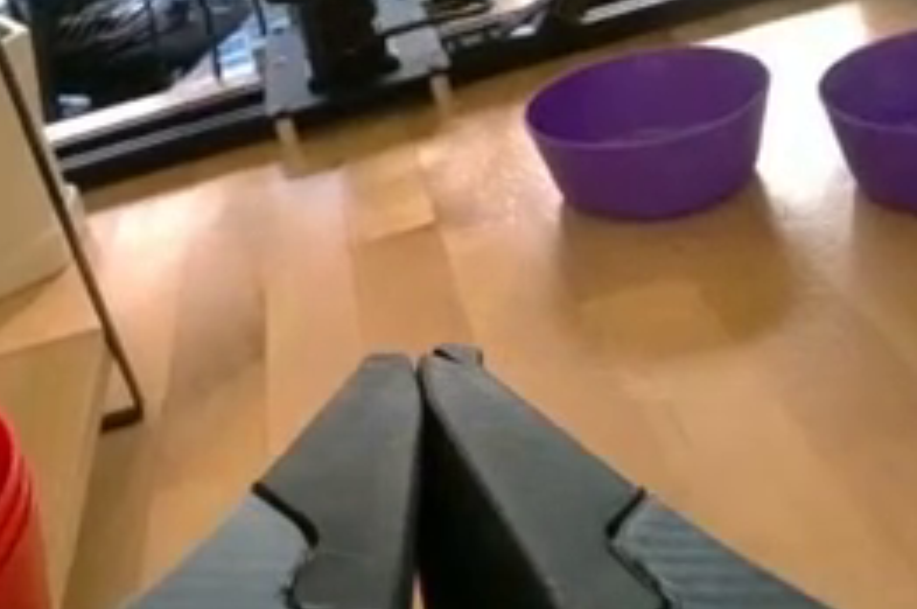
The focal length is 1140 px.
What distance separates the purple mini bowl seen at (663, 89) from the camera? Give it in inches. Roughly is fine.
24 inches

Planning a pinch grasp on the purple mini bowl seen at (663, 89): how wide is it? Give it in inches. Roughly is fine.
4 inches

